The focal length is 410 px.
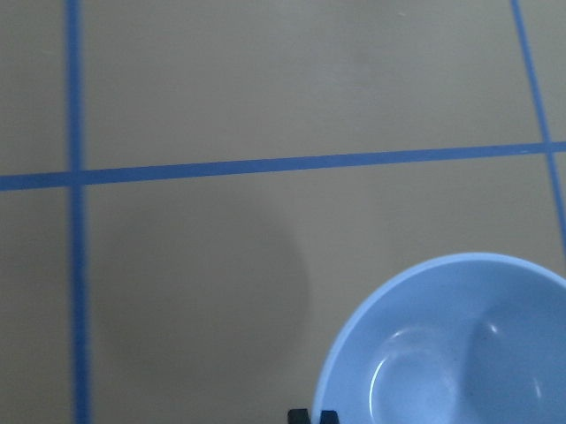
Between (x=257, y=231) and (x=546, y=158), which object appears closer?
(x=257, y=231)

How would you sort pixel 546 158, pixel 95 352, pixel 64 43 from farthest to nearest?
pixel 546 158 > pixel 64 43 > pixel 95 352

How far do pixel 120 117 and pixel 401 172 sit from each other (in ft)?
0.720

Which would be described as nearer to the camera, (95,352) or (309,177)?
(95,352)

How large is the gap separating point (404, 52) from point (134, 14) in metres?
0.222

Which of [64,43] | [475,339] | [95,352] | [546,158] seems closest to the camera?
[475,339]

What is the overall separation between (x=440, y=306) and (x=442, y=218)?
0.165 meters

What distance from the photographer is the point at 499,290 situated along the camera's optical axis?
0.608ft

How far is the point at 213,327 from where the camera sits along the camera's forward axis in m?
0.283

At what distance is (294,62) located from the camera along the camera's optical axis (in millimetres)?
329

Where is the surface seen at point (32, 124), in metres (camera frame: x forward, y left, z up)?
(0.269, 0.165, 0.059)

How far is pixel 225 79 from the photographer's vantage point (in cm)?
31.1

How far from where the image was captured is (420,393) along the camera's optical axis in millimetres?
201

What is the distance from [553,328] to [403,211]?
0.163 m

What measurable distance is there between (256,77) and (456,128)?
180 mm

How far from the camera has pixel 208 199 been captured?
295mm

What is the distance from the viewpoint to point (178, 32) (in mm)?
305

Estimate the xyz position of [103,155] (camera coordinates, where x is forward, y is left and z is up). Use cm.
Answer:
(27.8, 12.1, 3.9)

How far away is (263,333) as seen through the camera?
291 mm

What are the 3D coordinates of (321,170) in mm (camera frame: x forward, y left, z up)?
(322, -30, 34)

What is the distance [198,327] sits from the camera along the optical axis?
280 mm

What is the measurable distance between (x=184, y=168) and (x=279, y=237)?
0.085m

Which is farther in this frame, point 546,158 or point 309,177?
point 546,158
